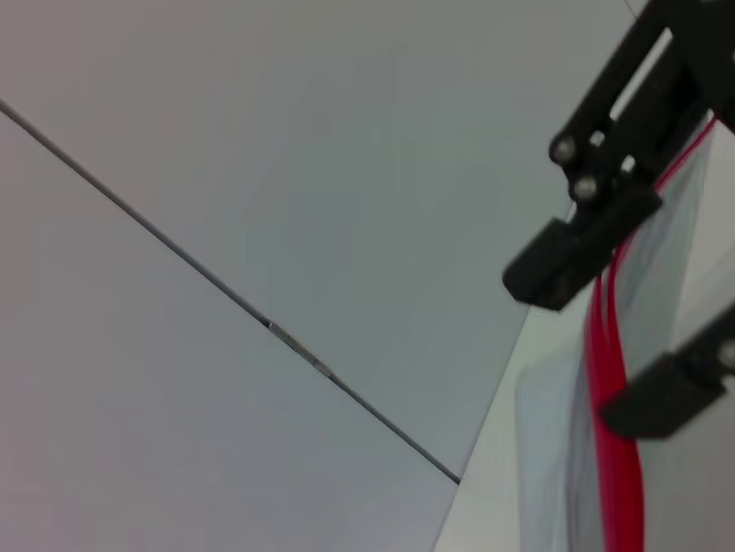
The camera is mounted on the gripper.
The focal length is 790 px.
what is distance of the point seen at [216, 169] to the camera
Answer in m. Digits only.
0.392
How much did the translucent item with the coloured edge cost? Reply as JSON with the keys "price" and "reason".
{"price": null, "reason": "The photo can't show what the item cost."}
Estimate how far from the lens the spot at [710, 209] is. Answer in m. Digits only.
0.495
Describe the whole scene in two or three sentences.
Two smooth, pale grey surfaces fill most of the view, separated by a thin dark diagonal line with a short lighter strip partway along it. On the right, the black jaws of a gripper reach into view. Near them is a translucent, plastic-looking item with a bright pinkish-red edge.
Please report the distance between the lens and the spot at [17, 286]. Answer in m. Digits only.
0.328
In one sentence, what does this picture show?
It shows a black gripper beside a clear, plastic-looking item with a red edge, in front of plain pale grey panels divided by a dark line.
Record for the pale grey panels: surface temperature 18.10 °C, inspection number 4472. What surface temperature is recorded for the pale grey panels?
The recorded surface temperature is 18.10 °C.
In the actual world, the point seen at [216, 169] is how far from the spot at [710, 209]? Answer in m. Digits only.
0.305
